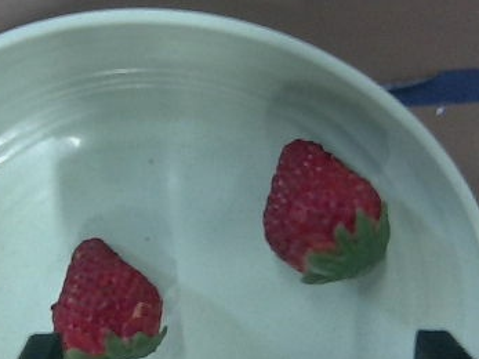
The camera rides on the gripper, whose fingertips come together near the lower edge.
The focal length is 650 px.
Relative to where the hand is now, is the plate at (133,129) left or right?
left
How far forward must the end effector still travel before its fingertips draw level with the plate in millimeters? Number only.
29
